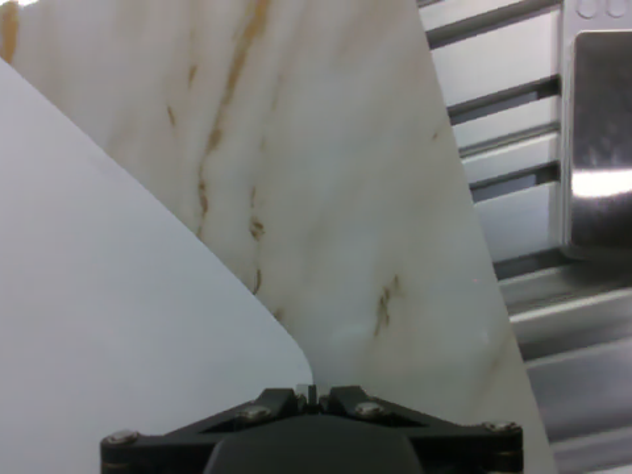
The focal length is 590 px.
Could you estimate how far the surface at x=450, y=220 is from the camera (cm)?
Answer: Looks like 28.5 cm.
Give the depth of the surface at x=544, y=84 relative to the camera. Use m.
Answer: Around 0.284 m.
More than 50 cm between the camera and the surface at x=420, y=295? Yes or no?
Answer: no
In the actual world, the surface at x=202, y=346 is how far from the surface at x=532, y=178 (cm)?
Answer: Straight line: 17.7 cm.
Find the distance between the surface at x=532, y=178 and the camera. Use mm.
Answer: It's about 282 mm away.
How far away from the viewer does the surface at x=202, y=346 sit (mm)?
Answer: I'd estimate 286 mm.
